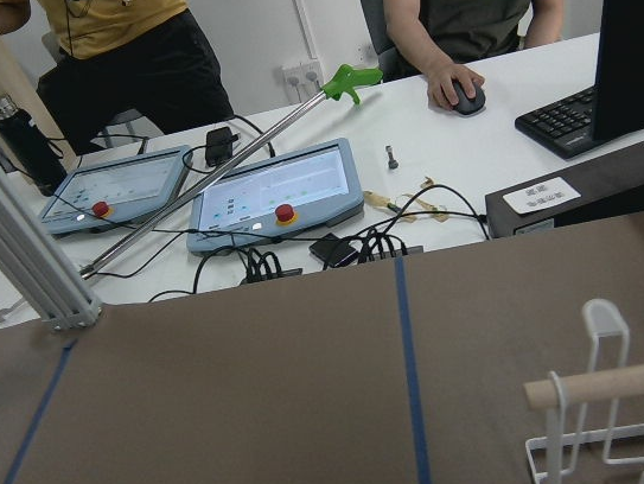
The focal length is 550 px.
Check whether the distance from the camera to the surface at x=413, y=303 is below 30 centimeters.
No.
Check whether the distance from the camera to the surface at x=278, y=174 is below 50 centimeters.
No.
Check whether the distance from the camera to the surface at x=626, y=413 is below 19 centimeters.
No.
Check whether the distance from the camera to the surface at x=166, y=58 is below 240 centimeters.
Yes.
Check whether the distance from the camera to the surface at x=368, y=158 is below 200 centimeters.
Yes.
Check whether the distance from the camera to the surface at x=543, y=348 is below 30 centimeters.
No.
